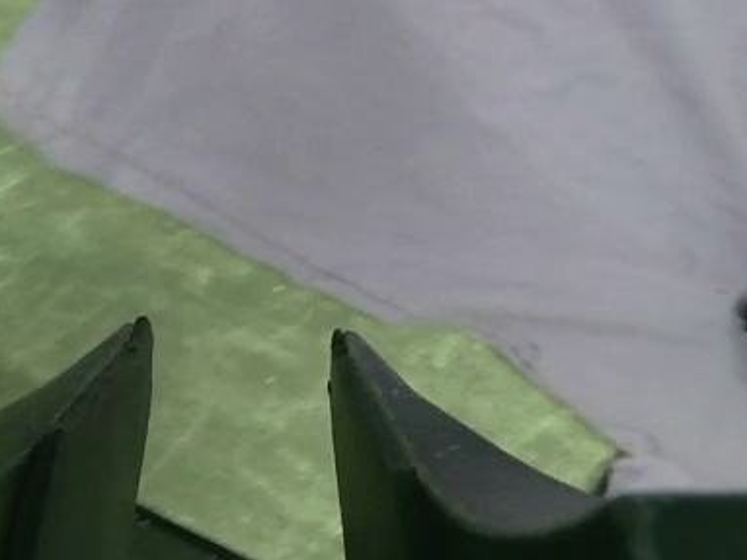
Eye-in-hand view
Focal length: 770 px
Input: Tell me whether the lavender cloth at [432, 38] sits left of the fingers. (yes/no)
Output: No
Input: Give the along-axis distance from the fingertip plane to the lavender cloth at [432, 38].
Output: The lavender cloth at [432, 38] lies ahead of the gripper tips, along the gripper axis, by 0.199m.
